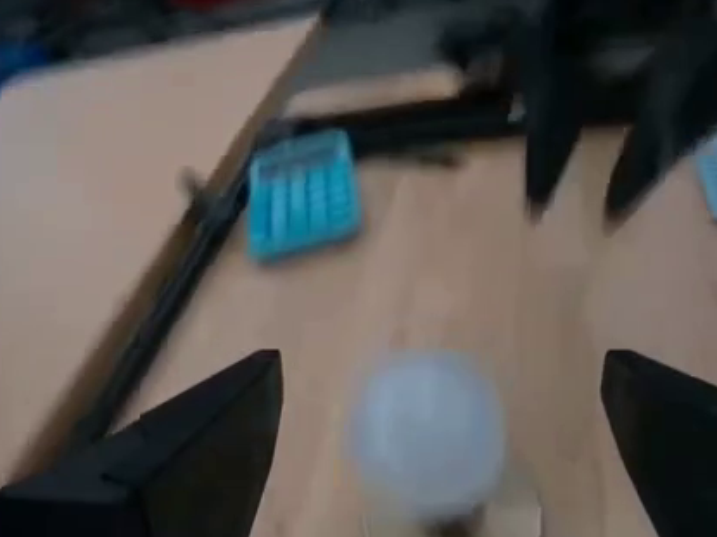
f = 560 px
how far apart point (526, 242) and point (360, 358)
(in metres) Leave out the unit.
0.161

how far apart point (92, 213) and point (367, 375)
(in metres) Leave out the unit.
0.463

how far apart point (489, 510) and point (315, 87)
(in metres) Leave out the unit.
0.607

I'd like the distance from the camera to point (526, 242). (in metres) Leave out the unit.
0.437

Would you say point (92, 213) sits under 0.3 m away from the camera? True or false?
false

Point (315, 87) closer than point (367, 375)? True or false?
false

